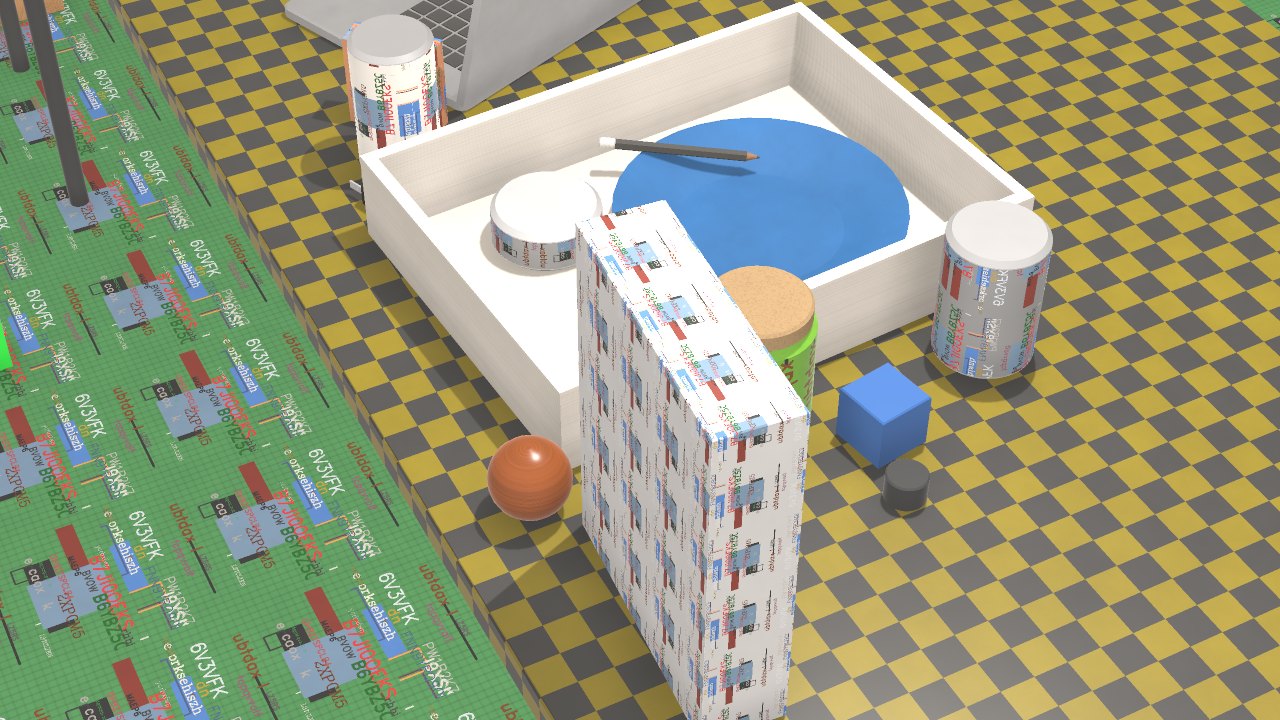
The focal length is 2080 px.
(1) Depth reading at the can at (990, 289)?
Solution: 142 cm
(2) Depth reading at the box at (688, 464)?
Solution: 112 cm
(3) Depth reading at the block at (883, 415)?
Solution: 139 cm
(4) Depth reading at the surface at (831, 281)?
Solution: 145 cm
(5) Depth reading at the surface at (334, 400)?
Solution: 279 cm
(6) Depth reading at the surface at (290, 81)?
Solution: 175 cm
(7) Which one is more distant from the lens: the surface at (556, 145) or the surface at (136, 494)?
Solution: The surface at (136, 494)
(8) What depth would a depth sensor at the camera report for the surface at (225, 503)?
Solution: 265 cm
